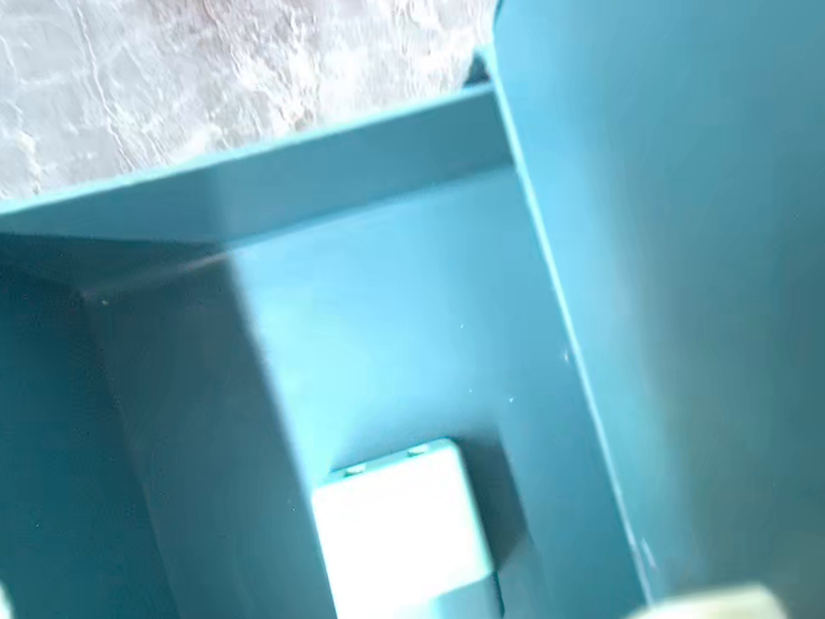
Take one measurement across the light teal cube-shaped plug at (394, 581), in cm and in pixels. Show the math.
Actual span ≈ 4.1 cm
Endpoints: (332, 600), (491, 553)
Apparent span = √((491 - 332)² + (600 - 553)²) = 166 px
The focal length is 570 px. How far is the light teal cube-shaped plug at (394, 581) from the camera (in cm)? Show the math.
Depth = focal length × actual span / apparent span = 570 × 4.1 / 166 = 14.1 cm
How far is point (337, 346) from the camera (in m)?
0.168
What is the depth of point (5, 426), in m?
0.112
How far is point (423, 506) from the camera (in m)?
0.145
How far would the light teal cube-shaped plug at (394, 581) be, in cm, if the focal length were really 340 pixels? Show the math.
Depth = focal length × actual span / apparent span = 340 × 4.1 / 166 = 8.4 cm
